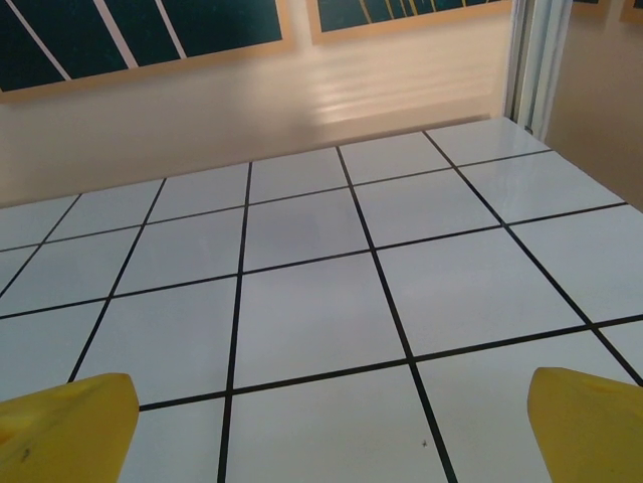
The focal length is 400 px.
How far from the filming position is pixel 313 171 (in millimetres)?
412

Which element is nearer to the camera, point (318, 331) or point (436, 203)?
point (318, 331)

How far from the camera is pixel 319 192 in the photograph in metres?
0.376

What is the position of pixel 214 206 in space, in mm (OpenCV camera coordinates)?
(-103, -38, 383)

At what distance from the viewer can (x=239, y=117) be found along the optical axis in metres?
0.460

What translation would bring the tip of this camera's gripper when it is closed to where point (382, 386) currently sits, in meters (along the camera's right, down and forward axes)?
(0.030, 0.039, 0.112)

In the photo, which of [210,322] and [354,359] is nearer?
[354,359]

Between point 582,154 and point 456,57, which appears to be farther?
point 456,57

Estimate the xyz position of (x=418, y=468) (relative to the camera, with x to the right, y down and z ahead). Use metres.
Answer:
(0.042, 0.096, 0.171)

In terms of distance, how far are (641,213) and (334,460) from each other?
10.88 inches

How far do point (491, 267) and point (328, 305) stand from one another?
11.2 cm

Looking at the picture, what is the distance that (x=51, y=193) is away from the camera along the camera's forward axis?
1.593ft

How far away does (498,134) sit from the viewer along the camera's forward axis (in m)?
0.420

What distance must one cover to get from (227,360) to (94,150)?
361mm

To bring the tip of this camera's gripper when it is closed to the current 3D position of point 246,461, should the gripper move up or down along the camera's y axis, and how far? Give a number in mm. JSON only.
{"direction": "down", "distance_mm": 66}

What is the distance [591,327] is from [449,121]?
340mm

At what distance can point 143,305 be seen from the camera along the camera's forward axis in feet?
0.929

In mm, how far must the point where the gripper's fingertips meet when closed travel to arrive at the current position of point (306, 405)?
120

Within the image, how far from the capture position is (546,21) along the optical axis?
16.27 inches

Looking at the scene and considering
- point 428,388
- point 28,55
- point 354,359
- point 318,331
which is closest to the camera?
point 428,388

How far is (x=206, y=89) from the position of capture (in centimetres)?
44.0

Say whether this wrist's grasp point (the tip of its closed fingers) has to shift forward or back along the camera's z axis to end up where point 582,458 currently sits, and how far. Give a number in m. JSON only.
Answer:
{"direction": "back", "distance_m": 0.018}

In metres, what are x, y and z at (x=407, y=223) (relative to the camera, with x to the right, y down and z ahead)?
(0.068, -0.017, 0.315)

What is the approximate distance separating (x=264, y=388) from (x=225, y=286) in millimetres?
96

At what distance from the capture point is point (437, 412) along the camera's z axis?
190 mm

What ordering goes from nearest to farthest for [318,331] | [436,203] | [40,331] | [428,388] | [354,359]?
[428,388], [354,359], [318,331], [40,331], [436,203]

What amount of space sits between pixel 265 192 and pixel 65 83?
10.03 inches
